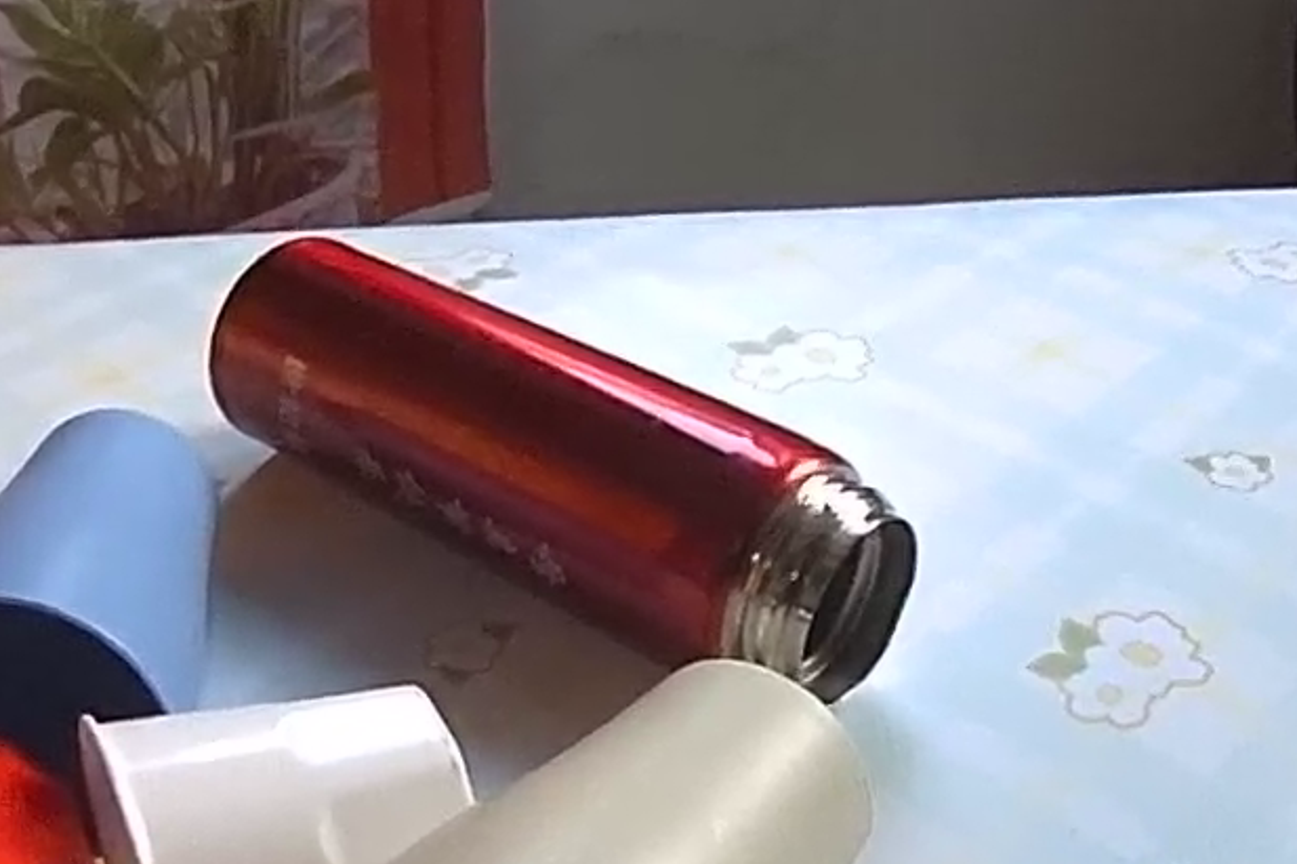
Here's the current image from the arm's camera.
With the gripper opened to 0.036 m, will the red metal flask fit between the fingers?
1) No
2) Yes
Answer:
1
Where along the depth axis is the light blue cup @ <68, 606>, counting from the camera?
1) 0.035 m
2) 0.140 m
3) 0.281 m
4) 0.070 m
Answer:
3
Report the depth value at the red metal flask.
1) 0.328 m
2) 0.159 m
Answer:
1
